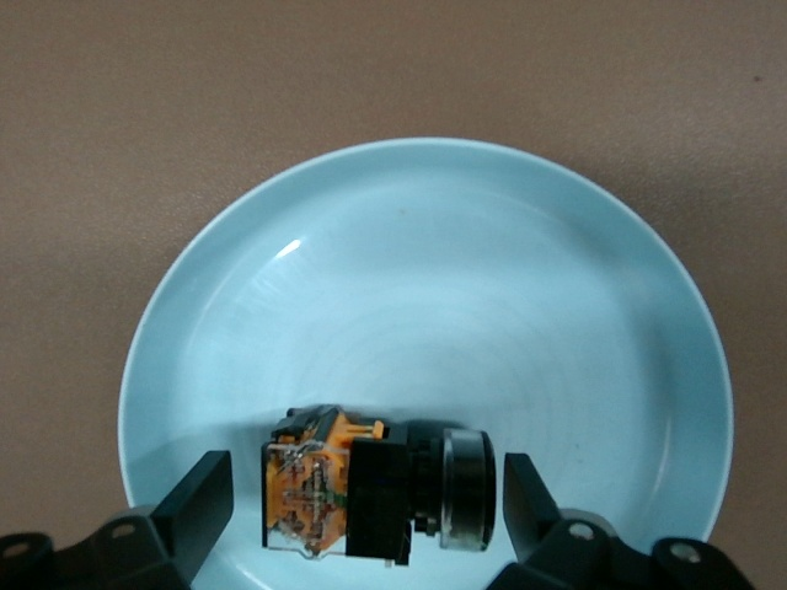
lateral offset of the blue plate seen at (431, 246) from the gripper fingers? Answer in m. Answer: 0.021 meters to the right
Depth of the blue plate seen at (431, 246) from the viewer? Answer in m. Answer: around 0.146 meters
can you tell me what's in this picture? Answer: a black and orange switch with a clear housing lies on its side on a light blue plate, between two black gripper fingers, with a brown surface underneath.
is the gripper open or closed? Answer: open
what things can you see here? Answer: a plate, a push-button switch and gripper fingers
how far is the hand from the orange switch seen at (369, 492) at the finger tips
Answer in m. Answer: around 0.031 meters
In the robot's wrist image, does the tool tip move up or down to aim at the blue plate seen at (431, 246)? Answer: up
